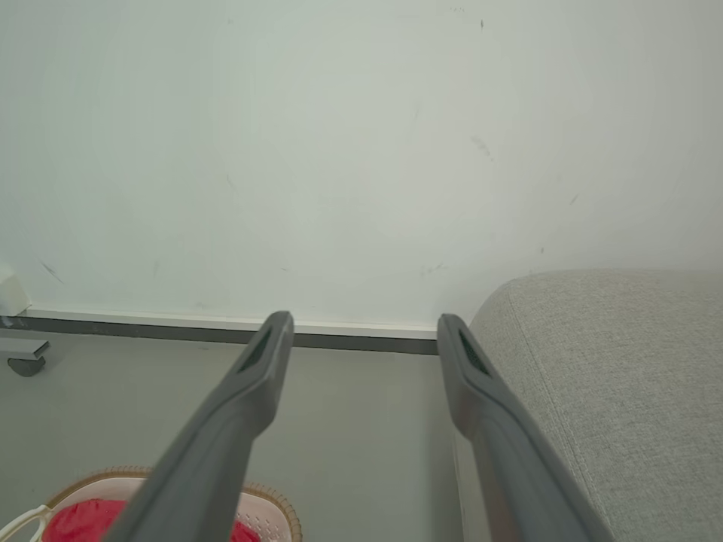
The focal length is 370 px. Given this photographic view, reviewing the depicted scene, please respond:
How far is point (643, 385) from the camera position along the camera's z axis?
255mm

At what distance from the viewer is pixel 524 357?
32.6 centimetres

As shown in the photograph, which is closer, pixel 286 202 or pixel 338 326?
pixel 286 202

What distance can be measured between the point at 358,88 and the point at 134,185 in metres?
0.429

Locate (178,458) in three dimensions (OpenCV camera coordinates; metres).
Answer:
(-0.033, 0.033, 0.066)

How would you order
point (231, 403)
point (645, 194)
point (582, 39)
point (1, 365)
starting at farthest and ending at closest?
point (1, 365)
point (645, 194)
point (582, 39)
point (231, 403)

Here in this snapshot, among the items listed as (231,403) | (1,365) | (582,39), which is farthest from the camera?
(1,365)

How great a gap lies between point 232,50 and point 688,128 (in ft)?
2.243

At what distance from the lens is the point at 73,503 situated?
38.6cm

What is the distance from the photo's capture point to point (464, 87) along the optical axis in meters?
0.529

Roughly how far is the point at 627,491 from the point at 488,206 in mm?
475

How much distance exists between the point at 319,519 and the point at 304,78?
0.620 metres

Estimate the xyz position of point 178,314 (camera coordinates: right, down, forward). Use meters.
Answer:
(-0.390, 0.092, 0.793)

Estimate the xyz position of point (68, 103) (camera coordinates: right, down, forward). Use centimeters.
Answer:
(-47.9, -27.4, 59.3)

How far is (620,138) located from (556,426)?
1.600 ft

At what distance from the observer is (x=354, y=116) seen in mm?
563

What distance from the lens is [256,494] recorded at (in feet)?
1.268

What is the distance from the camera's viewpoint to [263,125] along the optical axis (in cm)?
58.2

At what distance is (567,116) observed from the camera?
53.3cm

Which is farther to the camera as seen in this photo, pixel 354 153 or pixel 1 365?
pixel 1 365

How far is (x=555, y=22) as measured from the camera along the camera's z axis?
477mm

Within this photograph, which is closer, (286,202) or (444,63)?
(444,63)

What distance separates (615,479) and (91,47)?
80.3 cm
